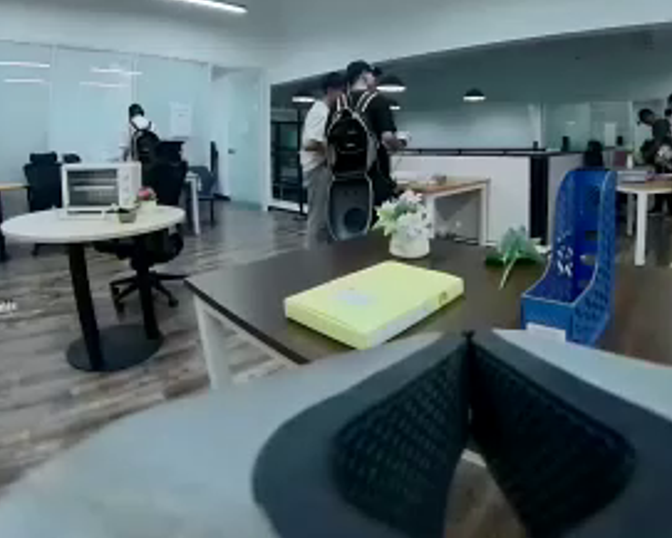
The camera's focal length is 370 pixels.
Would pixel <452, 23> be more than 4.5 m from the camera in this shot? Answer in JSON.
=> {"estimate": false}
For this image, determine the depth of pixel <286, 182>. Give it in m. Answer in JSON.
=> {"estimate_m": 6.13}
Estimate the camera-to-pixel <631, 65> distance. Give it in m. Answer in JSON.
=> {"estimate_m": 3.58}
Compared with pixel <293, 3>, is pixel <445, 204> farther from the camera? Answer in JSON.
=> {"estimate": false}
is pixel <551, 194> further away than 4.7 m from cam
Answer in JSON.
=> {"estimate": false}
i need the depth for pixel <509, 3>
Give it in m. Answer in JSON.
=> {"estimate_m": 2.57}
